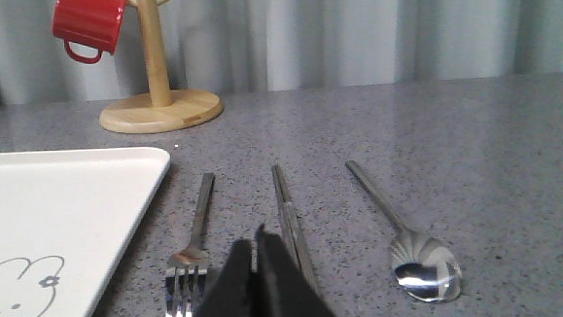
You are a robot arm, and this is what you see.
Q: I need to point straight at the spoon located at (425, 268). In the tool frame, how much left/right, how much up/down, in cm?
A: 9.4 centimetres right, 8.9 centimetres down
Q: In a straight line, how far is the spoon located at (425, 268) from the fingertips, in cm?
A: 18.2 centimetres
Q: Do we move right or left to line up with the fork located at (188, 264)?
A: left
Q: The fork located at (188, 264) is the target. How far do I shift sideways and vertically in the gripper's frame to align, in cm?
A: 3.8 centimetres left, 8.7 centimetres down
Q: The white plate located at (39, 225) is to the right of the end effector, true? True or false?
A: false
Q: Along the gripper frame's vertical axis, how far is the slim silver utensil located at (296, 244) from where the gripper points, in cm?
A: 9.9 centimetres down
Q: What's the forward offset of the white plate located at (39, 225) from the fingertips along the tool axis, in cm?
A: 21.1 centimetres
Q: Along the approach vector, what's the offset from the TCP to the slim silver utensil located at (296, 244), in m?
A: 0.167 metres
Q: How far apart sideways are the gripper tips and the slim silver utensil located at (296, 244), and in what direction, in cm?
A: 2.6 centimetres right
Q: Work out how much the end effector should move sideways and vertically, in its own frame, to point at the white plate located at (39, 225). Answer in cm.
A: 15.8 centimetres left, 11.1 centimetres down
